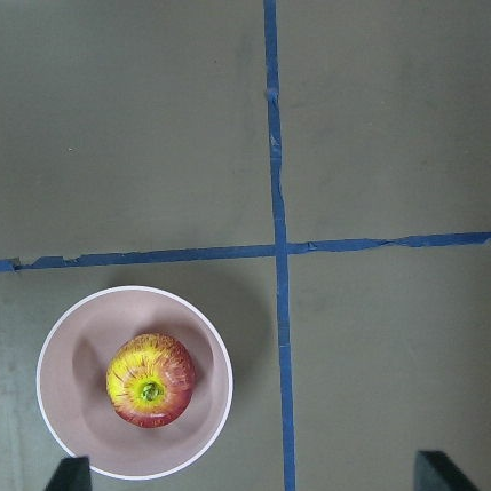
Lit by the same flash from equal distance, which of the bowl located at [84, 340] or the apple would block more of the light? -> the bowl
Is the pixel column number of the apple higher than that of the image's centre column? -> no
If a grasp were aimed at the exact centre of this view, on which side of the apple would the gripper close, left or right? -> right
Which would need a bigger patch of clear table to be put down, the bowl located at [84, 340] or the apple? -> the bowl
